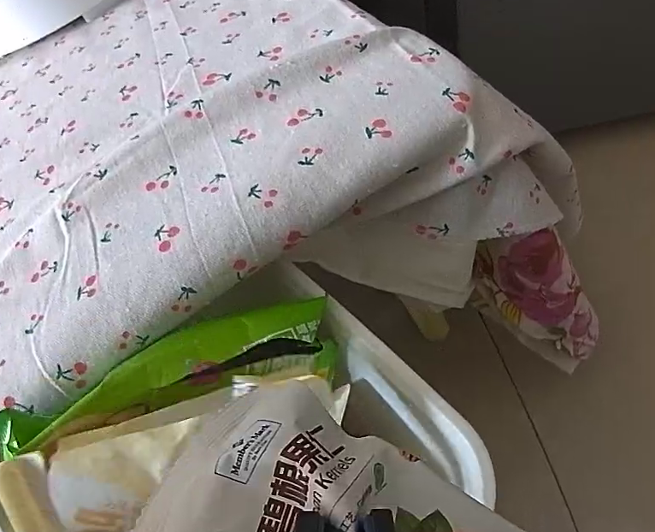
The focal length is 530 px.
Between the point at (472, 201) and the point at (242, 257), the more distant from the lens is the point at (472, 201).
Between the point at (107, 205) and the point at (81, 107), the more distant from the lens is the point at (81, 107).
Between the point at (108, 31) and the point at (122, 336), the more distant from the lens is the point at (108, 31).
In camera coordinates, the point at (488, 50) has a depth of 0.461 metres.
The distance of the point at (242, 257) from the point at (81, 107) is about 0.194 metres.
